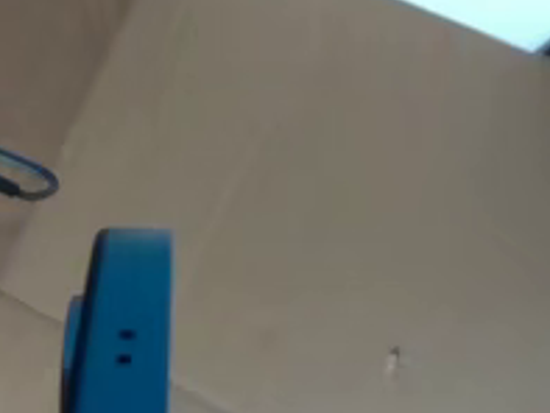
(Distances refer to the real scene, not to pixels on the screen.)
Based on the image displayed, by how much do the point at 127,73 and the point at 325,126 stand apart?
0.189 metres

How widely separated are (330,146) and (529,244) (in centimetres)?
18.5

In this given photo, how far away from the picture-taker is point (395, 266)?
2.701 ft

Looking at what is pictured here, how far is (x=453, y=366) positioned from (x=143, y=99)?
1.182ft

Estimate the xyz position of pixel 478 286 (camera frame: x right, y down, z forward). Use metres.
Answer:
(0.168, 0.067, 0.818)

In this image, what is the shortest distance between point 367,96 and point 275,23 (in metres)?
0.107

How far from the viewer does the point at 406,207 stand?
0.826 m

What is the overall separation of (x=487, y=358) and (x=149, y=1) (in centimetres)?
43.8

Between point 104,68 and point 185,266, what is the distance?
20.3 centimetres

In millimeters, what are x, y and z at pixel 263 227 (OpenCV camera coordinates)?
(-14, 19, 828)

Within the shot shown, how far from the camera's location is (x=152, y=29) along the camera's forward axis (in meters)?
0.845

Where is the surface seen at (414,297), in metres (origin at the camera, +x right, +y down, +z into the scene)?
(0.116, 0.078, 0.820)

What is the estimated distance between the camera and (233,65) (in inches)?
33.12

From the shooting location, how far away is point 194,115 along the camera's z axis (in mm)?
837

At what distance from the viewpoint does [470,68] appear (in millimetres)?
832

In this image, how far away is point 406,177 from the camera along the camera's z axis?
82.8 centimetres

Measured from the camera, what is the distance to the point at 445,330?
81.7cm

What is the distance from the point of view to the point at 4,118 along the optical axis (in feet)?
2.180
